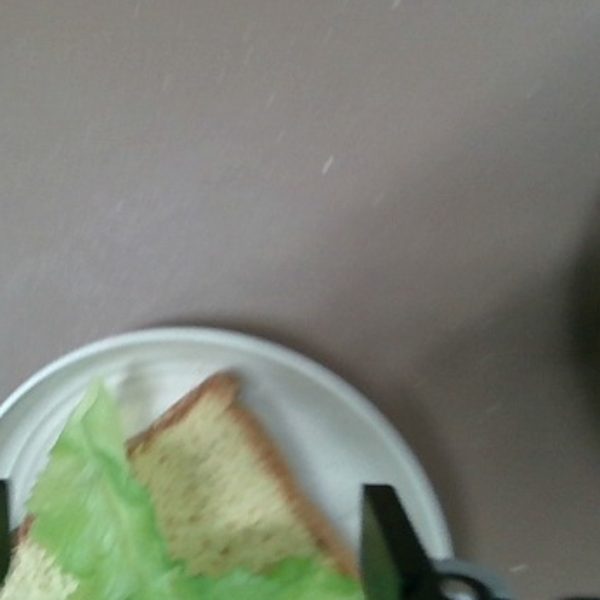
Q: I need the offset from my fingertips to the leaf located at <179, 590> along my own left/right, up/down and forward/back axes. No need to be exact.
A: 0 in to the left / 3 in down / 3 in forward
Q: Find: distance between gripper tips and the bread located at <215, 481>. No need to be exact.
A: 4 in
